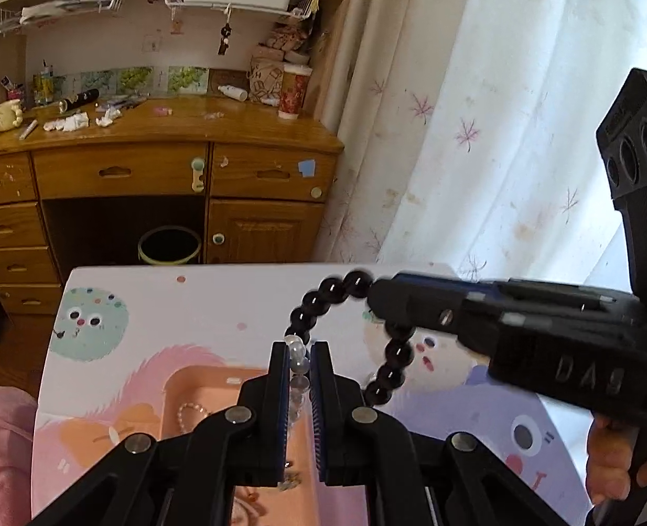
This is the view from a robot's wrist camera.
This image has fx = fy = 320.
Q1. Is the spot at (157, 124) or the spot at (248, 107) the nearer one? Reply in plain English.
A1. Of the two, the spot at (157, 124) and the spot at (248, 107), the one nearest the camera is the spot at (157, 124).

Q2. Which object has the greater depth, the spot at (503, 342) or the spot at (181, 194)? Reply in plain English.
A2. Looking at the spot at (503, 342) and the spot at (181, 194), the one further back is the spot at (181, 194).

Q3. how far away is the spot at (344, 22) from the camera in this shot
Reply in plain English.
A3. As far as I can tell, the spot at (344, 22) is 76.1 cm from the camera.

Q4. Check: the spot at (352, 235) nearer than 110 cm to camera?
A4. yes

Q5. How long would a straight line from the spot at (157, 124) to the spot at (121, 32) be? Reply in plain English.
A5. The spot at (157, 124) and the spot at (121, 32) are 58.5 cm apart.

